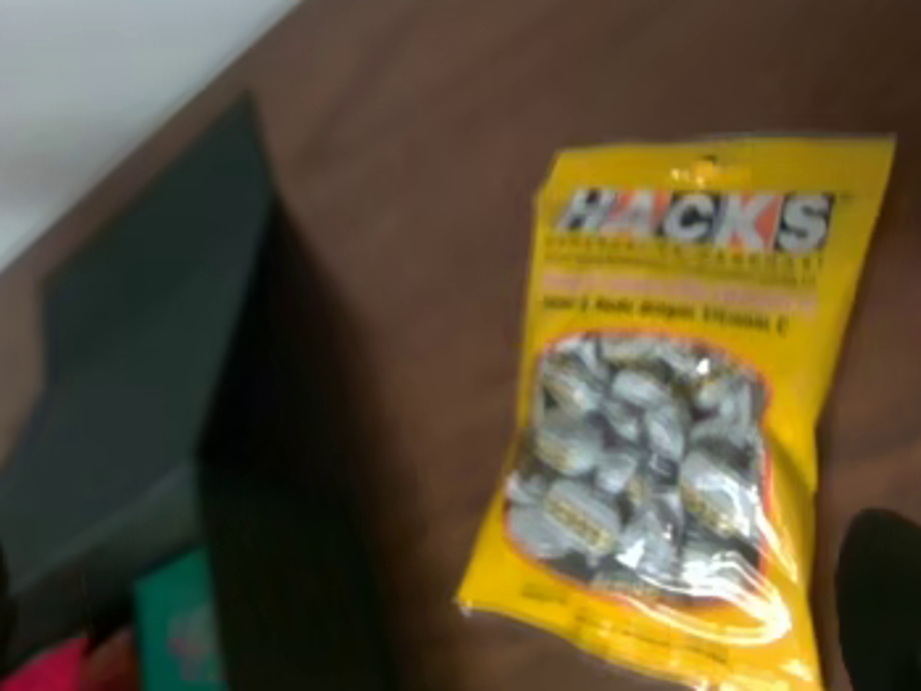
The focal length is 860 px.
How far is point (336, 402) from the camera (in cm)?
35.9
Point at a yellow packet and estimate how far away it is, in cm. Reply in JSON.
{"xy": [700, 238], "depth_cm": 26.2}
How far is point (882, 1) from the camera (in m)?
0.268
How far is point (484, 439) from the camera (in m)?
0.310
